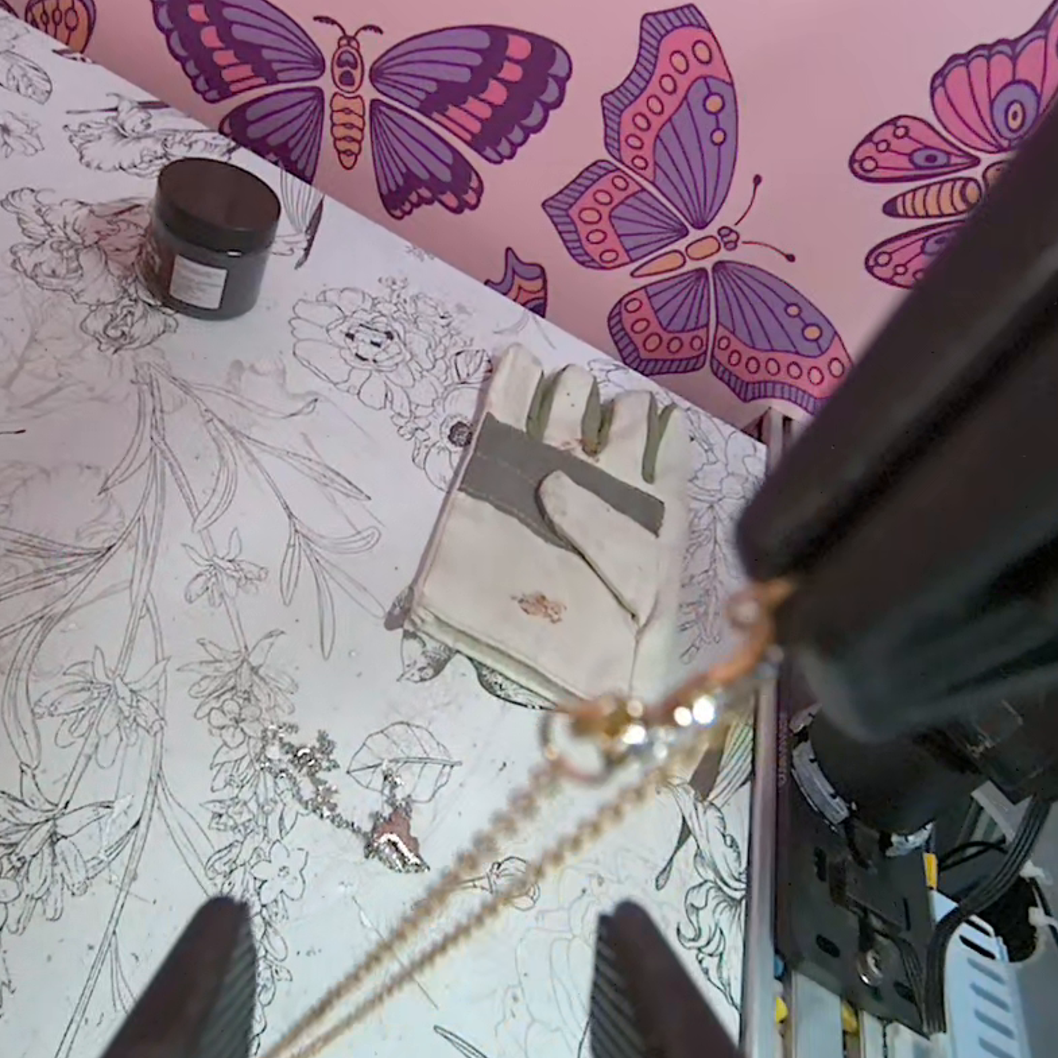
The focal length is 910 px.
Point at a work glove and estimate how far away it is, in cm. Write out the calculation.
Position in the image: (565, 514)
Endpoints: (449, 492), (681, 573)
Size in pixels = sqrt((681 - 449)^2 + (573 - 492)^2) = 246 px
Physical size ≈ 13.9 cm
Distance from the camera = focal length * physical size / size in pixels = 910 * 13.9 / 246 = 51.4 cm
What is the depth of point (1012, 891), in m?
0.431
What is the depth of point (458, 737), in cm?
38.9
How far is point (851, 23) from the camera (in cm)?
55.0
